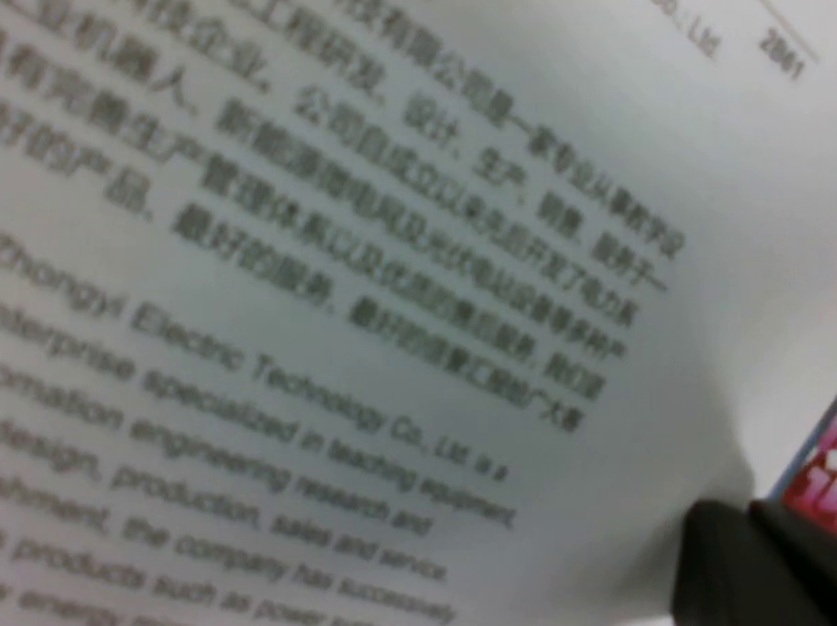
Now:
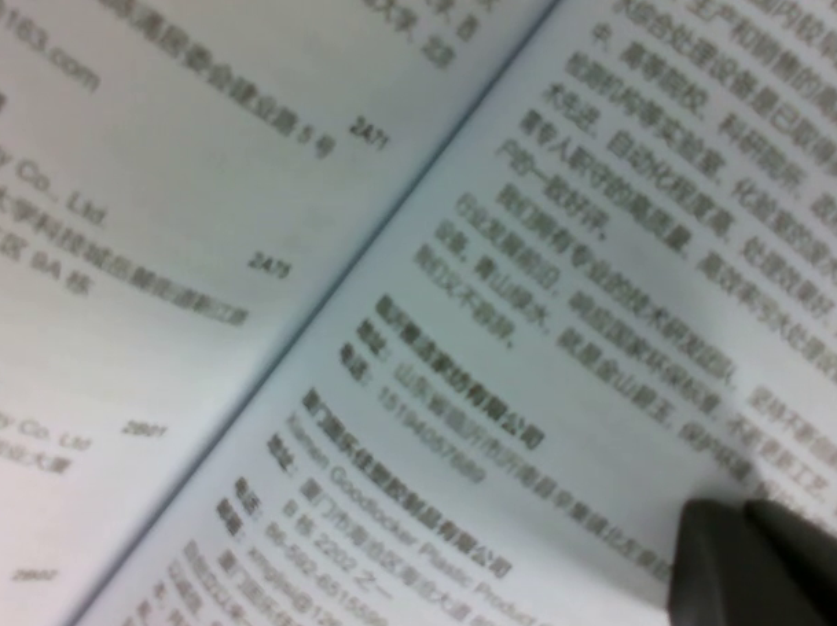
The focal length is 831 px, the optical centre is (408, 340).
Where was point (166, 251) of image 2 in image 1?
out of view
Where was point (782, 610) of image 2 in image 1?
on the gripper
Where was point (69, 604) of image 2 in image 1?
out of view
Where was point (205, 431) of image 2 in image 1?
out of view
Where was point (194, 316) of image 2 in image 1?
out of view
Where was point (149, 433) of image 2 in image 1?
out of view
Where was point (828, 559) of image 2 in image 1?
on the gripper
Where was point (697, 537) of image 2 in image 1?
on the gripper
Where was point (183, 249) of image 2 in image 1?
out of view
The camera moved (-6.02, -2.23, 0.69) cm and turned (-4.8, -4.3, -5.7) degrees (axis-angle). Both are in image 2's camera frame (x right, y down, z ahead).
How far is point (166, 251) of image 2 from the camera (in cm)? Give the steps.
Match in image 1: out of view, so can't triangulate
Depth by eye ≈ 12.8 cm
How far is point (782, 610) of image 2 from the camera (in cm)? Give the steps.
Match in image 1: it moves with the camera, so can't triangulate
Depth by eye ≈ 8.5 cm
